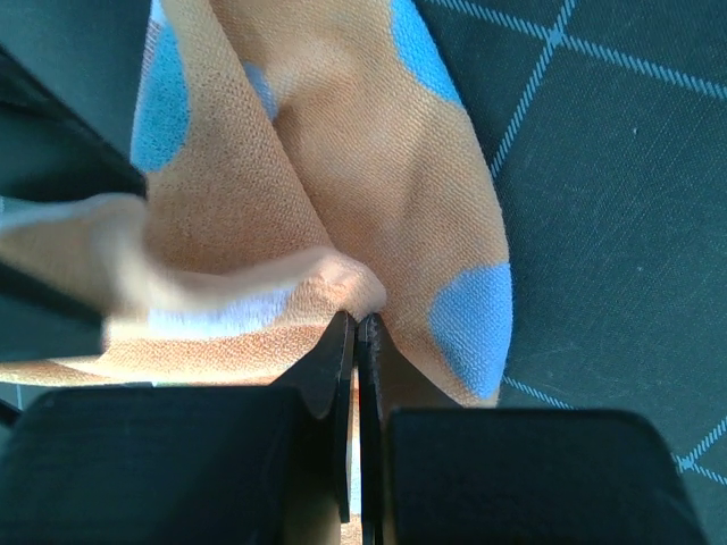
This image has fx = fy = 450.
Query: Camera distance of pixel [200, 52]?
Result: It's about 13.0 centimeters away.
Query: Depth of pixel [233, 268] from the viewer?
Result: Roughly 15.3 centimeters.
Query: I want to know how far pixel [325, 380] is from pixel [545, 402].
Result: It's about 11.0 centimeters.
